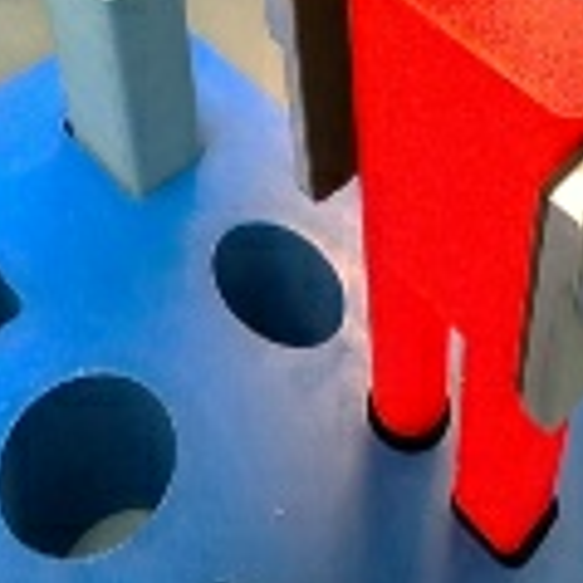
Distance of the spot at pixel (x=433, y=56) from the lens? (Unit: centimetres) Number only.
12.1
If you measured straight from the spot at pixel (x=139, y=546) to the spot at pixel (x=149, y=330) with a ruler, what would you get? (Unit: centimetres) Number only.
5.3
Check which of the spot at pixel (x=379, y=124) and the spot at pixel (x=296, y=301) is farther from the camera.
spot at pixel (x=296, y=301)
